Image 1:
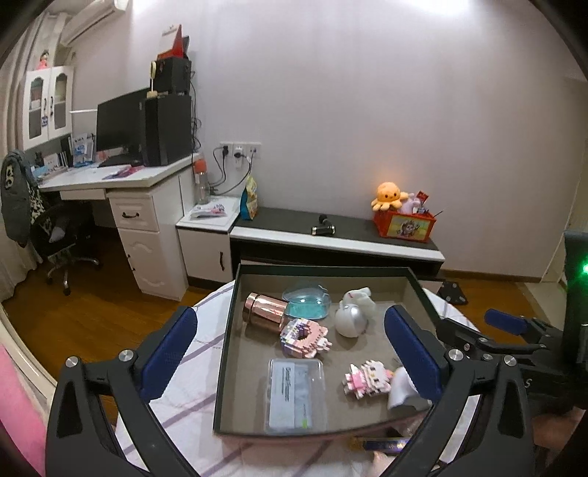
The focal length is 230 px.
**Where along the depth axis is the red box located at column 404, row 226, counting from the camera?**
About 114.2 centimeters.

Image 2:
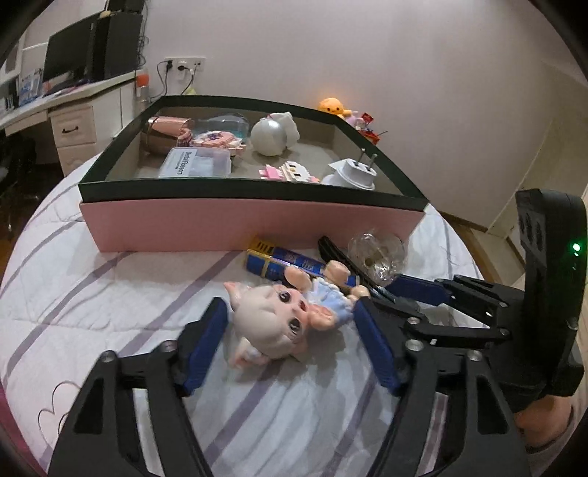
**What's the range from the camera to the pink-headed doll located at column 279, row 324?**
About 9.8 centimeters.

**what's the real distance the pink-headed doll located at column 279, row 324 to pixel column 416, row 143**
About 177.7 centimeters.

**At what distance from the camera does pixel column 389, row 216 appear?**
About 17.5 centimeters.

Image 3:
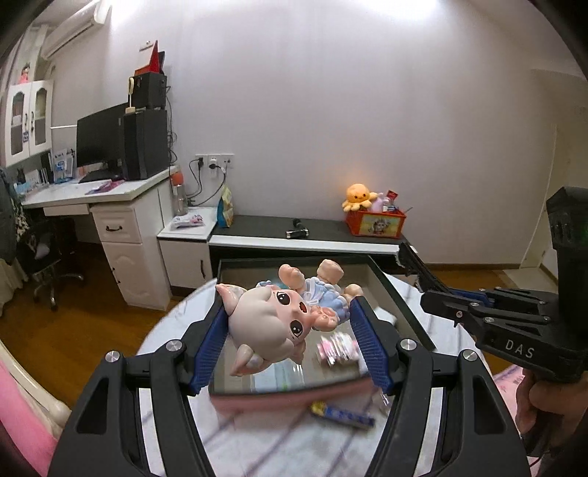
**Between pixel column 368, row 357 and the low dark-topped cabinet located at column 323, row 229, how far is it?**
About 125.5 centimeters.

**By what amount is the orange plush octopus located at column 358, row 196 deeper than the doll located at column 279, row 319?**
About 112.0 centimeters.

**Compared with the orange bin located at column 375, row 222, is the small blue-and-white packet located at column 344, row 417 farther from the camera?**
Nope.

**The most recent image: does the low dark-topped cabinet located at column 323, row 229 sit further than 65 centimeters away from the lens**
Yep.

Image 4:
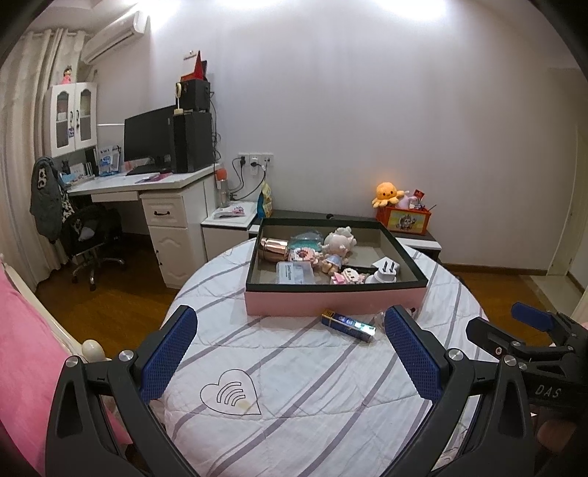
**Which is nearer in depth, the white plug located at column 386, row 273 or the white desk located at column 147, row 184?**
The white plug.

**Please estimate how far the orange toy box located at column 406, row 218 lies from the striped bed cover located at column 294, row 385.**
About 131.3 centimeters.

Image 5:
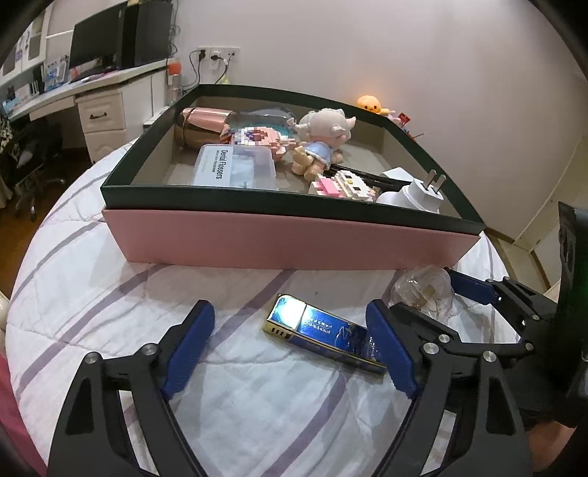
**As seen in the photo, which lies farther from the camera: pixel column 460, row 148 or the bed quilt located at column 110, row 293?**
Pixel column 460, row 148.

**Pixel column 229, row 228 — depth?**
About 11.1 centimeters.

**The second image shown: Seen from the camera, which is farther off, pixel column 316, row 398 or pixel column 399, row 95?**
Pixel column 399, row 95.

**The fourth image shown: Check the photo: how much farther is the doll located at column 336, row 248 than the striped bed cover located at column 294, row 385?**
About 18.5 centimeters.

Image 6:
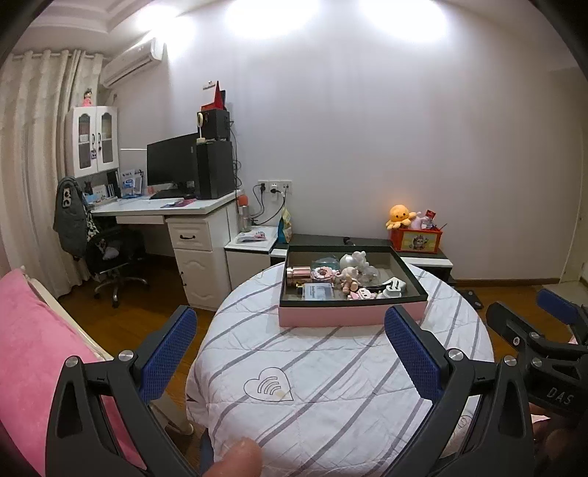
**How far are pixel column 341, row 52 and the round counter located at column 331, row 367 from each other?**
About 174.6 centimeters.

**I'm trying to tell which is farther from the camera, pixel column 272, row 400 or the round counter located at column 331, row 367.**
The round counter located at column 331, row 367.

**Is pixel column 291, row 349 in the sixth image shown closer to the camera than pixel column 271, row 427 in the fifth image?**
Nope.

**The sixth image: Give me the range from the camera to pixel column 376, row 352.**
About 31.7 centimeters.

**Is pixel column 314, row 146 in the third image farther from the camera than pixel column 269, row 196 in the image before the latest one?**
Yep.

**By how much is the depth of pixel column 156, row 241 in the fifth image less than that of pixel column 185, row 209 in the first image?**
105.1 centimeters.

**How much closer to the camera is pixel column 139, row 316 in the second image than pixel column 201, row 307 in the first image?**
20.8 centimeters.

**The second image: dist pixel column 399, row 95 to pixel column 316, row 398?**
About 161.3 centimeters.

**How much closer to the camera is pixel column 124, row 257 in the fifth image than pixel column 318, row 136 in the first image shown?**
103.5 centimeters.

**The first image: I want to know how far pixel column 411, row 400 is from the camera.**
About 17.4 centimeters.

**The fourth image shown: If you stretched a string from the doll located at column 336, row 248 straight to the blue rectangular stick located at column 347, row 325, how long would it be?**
About 15.5 centimeters.

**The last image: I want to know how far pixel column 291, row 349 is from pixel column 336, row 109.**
About 147.3 centimeters.

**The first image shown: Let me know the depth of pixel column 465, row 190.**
About 118.3 centimeters.

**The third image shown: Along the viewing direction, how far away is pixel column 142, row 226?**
About 92.2 centimeters.

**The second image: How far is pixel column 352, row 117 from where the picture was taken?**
About 107.8 centimeters.

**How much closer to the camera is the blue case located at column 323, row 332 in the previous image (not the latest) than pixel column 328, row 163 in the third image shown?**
119.1 centimeters.

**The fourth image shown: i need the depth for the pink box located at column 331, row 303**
About 31.0 centimeters.

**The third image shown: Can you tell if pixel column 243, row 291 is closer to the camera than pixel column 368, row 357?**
Nope.

